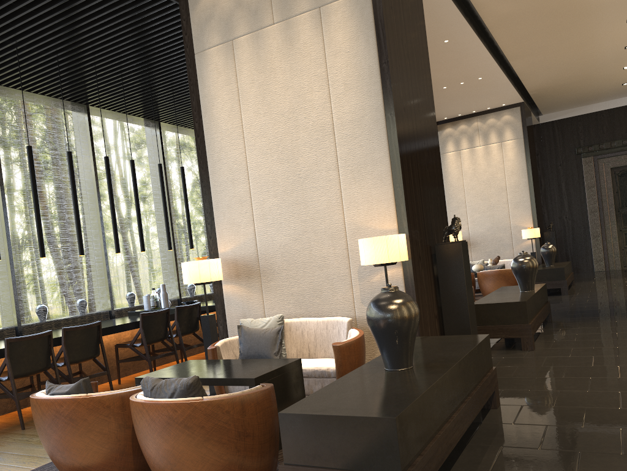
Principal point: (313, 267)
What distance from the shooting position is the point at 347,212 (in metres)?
4.74

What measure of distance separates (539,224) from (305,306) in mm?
9267

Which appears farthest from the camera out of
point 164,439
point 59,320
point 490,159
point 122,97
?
point 490,159

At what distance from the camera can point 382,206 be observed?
458cm

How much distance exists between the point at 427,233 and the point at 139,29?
12.8 ft

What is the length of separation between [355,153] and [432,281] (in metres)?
1.34

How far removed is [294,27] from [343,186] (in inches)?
59.5

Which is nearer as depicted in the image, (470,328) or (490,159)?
(470,328)

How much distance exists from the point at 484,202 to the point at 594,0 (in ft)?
18.3

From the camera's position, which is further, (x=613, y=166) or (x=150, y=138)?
(x=613, y=166)

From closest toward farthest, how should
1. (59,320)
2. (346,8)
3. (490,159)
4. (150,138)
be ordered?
(346,8) → (59,320) → (150,138) → (490,159)

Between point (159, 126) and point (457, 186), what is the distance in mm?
7141

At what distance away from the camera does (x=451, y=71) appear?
947cm

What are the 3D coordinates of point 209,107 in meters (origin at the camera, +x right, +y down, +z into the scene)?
(-1.03, -1.59, 5.39)

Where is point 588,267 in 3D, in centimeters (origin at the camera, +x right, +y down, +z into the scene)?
(738, -2, 1453)

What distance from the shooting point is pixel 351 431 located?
232 cm

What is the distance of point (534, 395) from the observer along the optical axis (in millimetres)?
4039

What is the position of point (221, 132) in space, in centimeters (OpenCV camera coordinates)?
(-90, -133, 534)

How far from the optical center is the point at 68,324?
7695mm

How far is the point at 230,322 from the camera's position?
5.45 meters

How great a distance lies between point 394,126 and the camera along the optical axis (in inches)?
176

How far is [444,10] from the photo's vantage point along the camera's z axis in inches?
275

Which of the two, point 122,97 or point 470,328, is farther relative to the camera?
point 122,97
